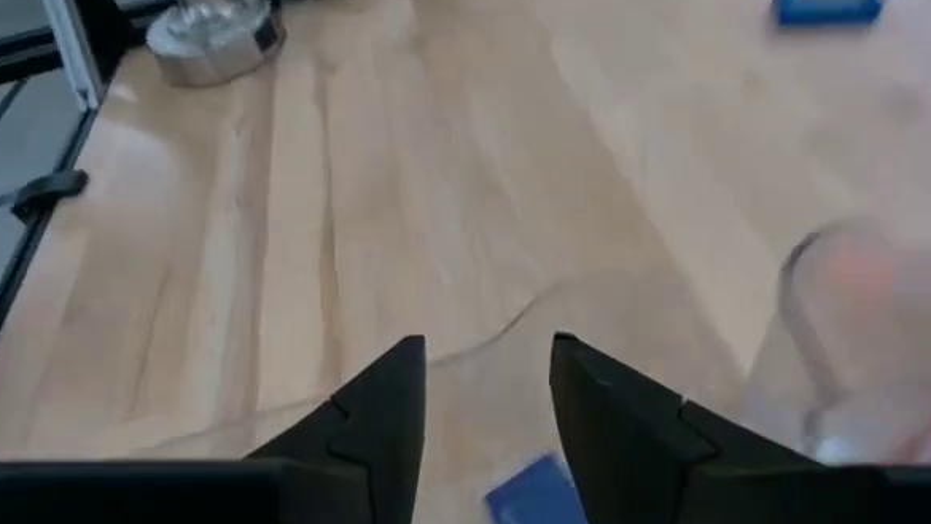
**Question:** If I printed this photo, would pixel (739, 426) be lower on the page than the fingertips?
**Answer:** Yes

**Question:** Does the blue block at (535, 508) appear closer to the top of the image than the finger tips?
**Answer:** No

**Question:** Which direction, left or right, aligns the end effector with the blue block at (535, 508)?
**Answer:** Right

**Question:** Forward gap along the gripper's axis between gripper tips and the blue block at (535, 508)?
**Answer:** 6.0 centimeters

